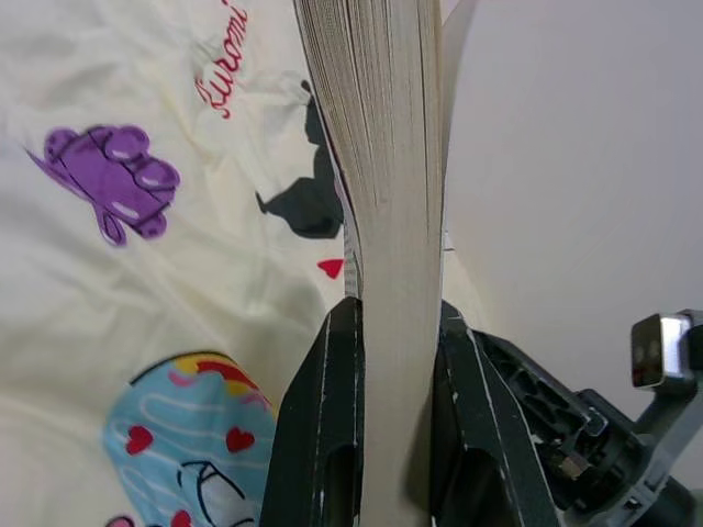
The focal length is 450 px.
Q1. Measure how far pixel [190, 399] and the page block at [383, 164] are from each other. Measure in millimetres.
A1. 173

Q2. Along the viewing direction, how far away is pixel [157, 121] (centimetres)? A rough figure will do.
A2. 31

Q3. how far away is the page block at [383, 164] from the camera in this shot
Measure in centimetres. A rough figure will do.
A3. 8

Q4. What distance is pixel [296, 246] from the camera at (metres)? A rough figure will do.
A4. 0.35

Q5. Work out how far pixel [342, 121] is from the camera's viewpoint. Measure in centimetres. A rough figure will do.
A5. 8

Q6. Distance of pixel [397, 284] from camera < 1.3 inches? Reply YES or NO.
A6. NO

